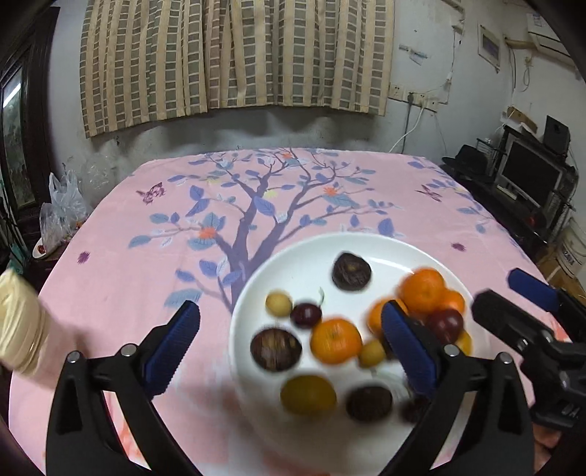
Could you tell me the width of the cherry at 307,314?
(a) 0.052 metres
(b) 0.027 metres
b
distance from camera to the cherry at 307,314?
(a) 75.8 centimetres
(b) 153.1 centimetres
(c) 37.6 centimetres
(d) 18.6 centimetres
d
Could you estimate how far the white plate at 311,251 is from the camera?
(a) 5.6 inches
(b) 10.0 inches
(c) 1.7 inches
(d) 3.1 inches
b
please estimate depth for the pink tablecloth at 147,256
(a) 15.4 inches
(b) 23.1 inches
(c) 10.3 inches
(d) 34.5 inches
c
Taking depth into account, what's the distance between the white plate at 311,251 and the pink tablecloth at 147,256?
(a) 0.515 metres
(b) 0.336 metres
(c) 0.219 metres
c
